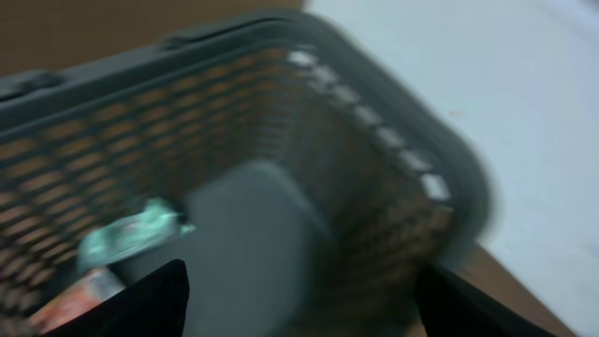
The width of the pale green packet is 4.9 centimetres.
The distance of the grey basket at (x=129, y=126) from the pale green packet at (x=146, y=229) is about 14.6 centimetres.
Checking the pale green packet against the grey basket, the one with less depth is the grey basket.
